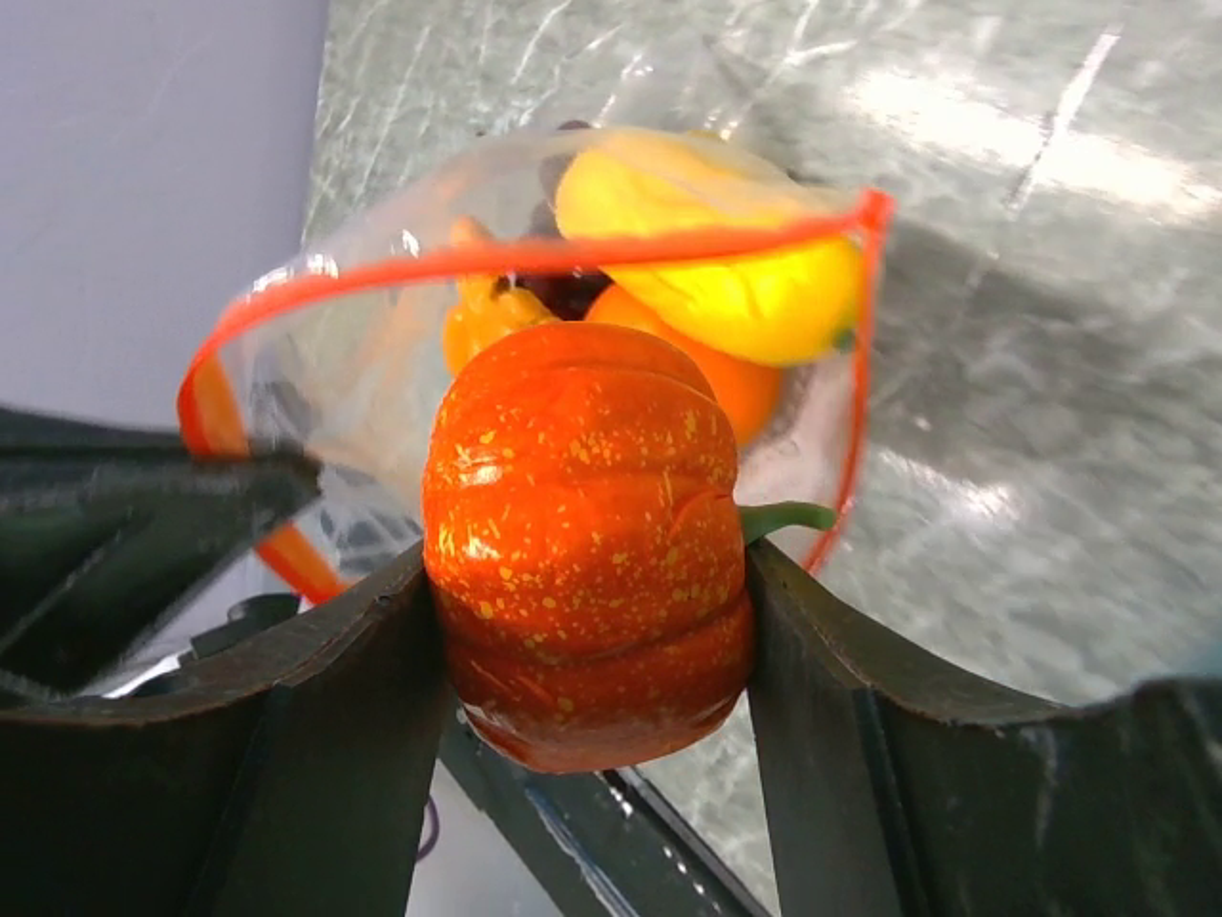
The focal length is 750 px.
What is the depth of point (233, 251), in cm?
61.2
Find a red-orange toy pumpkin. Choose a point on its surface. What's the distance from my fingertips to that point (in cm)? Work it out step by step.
Where the fingertips would meet: at (598, 547), depth ~ 14.9 cm
Red-orange toy pumpkin: at (583, 526), depth ~ 10.5 cm
Ahead = object depth - fingertip depth = 10.5 - 14.9 = -4.4 cm
Right of the fingertips ~ -0.1 cm
Down from the fingertips ~ -0.8 cm
Total distance = sqrt(ahead**2 + right**2 + down**2) = sqrt((-4.4)**2 + (-0.1)**2 + (-0.8)**2) = 4.5 cm
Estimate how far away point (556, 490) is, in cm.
10.8
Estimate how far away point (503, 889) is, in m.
0.544
